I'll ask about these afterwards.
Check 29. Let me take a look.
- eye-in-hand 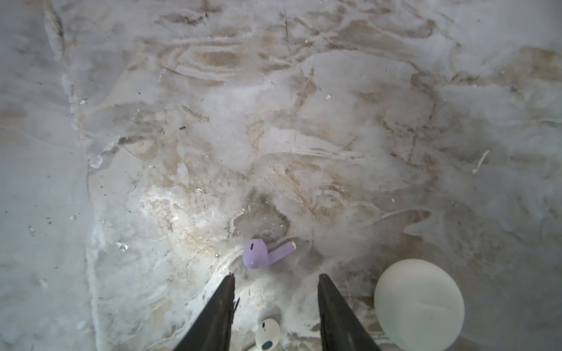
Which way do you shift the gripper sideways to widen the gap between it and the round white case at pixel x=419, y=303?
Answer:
Left.
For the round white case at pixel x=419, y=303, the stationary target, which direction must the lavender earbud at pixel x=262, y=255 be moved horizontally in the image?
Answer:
Right.
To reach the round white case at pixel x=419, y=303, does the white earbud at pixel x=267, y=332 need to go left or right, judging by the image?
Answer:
Right.
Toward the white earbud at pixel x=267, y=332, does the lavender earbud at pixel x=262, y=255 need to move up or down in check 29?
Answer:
Down.
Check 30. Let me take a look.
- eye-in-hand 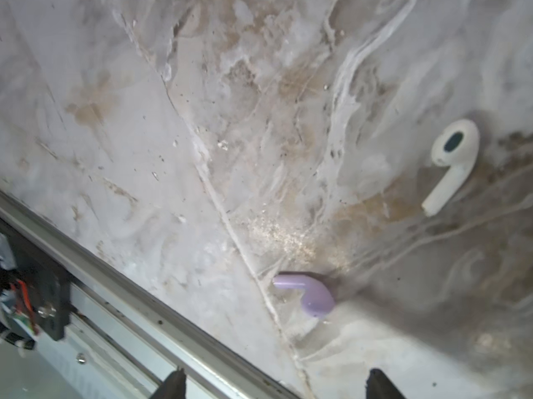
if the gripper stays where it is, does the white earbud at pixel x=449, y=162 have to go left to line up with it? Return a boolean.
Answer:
True
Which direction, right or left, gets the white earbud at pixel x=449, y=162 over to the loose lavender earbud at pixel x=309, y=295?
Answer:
Left.
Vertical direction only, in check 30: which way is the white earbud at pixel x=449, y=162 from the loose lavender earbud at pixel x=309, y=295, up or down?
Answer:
Up.
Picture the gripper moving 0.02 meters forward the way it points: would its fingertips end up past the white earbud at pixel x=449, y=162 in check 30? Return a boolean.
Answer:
False
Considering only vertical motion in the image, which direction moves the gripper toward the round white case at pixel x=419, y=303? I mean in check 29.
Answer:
Down.
